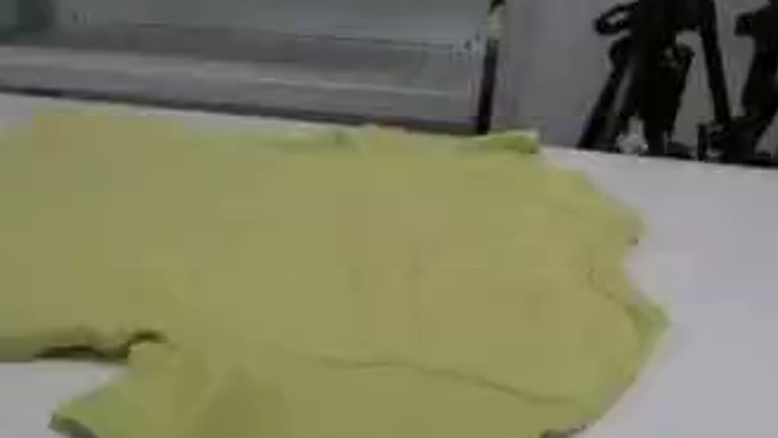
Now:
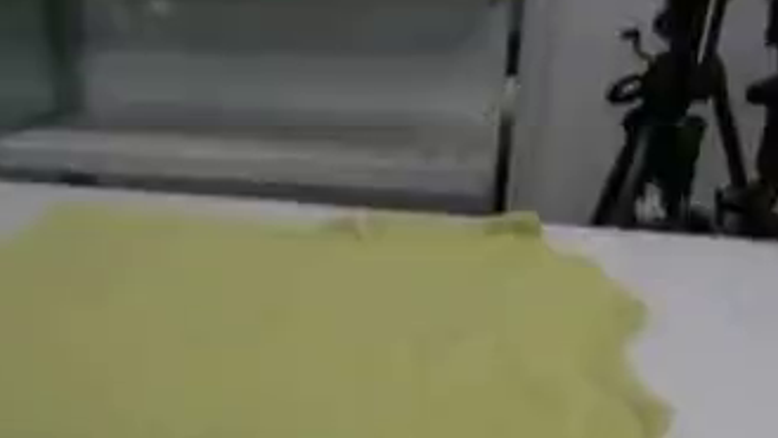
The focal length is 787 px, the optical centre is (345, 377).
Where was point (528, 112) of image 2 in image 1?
[513, 43]
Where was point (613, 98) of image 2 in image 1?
[600, 28]
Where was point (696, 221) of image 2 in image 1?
[679, 155]
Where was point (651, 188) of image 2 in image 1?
[634, 122]
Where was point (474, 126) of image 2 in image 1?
[458, 53]
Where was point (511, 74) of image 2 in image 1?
[498, 4]
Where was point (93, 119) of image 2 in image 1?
[61, 34]
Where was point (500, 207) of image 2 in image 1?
[482, 131]
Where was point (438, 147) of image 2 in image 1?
[422, 74]
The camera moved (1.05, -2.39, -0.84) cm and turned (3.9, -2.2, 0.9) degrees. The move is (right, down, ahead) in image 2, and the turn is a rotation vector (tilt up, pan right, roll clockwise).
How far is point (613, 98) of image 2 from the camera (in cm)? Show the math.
Match in image 1: (600, 28)
Lens distortion: small
Corrected for the turn = (600, 28) rotated by (-3.9, 2.2, -0.9) degrees = (621, 82)
Parallax in y = 82 - 98 = -16 px
Pixels from centre = 82 - 377 = -295 px
Depth = (focal length * move down - pixels from centre * move ahead) / parallax = (787 * (-2.39) - (-295) * (-0.84)) / (-16) = (-1880.93 - 247.8) / (-16) = -2128.73 / (-16) = 133.0 cm
